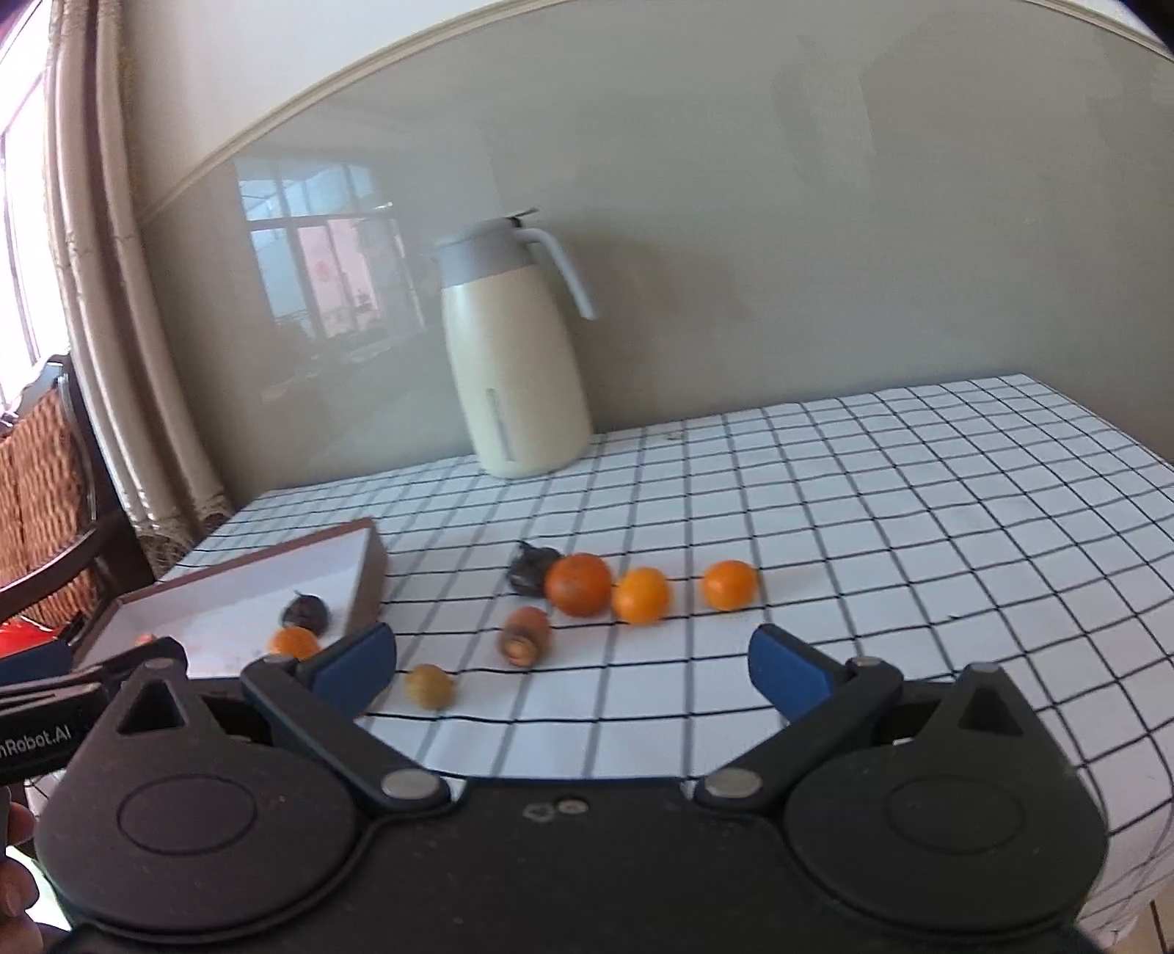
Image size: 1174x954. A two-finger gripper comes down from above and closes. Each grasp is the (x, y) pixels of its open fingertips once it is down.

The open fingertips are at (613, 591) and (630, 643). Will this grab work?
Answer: No

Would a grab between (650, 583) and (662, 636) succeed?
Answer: Yes

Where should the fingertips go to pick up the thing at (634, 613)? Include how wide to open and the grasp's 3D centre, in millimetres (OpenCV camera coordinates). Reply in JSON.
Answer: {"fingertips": [[601, 622], [689, 599]], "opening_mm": 56, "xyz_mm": [43, 70, 330]}

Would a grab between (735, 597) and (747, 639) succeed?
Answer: No

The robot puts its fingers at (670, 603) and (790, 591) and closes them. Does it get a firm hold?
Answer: No

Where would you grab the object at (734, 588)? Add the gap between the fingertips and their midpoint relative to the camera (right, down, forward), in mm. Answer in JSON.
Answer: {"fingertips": [[696, 608], [767, 594]], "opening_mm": 44, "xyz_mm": [94, 63, 318]}

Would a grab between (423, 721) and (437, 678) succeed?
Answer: Yes

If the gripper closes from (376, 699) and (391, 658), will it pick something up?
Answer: No

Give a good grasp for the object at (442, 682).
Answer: [[412, 735], [457, 666]]

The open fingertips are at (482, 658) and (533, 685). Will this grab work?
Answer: No

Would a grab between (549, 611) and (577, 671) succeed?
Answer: No

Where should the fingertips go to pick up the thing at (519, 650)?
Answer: [[489, 658], [569, 645]]

